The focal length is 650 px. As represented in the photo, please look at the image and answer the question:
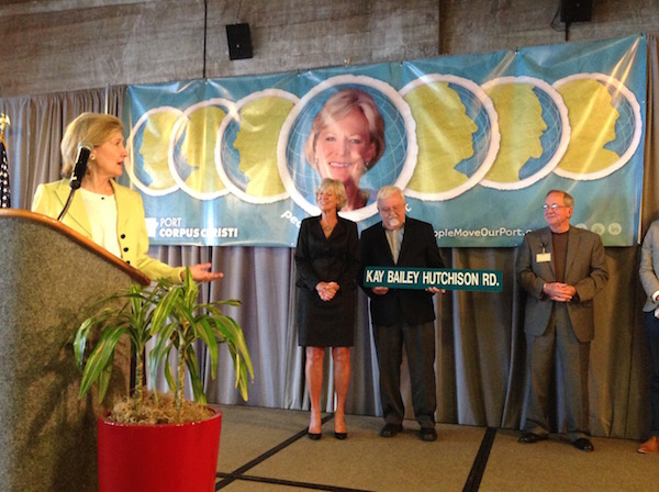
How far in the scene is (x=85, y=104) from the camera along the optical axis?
571cm

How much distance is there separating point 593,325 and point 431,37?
7.80ft

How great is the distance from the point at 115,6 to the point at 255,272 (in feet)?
9.04

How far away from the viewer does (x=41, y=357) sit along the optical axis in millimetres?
1838

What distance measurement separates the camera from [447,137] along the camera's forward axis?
4.61m

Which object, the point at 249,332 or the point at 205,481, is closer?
the point at 205,481

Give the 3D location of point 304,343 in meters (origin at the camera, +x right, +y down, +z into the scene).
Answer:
(-0.15, 0.60, 4.04)

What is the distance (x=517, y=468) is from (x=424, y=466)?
48 cm

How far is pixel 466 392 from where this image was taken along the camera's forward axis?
4508 millimetres

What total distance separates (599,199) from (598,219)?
0.42 feet

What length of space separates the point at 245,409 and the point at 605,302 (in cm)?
268

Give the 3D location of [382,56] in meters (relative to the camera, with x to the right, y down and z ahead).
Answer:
(0.41, -1.44, 4.96)

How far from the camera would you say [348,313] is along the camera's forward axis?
13.4 ft

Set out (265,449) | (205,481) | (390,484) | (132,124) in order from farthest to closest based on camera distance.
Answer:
(132,124)
(265,449)
(390,484)
(205,481)

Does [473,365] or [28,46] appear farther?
[28,46]

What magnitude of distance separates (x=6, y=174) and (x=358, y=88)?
2.81 meters

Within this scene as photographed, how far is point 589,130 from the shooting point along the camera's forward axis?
4.28m

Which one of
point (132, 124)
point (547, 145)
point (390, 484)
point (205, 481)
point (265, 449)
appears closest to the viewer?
point (205, 481)

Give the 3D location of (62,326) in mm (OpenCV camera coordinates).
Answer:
(-781, 236, 1904)

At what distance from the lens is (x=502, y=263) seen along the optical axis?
453cm

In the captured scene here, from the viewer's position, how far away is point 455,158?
4.57 m

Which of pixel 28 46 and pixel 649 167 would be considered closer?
pixel 649 167

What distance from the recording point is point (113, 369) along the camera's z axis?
213 cm
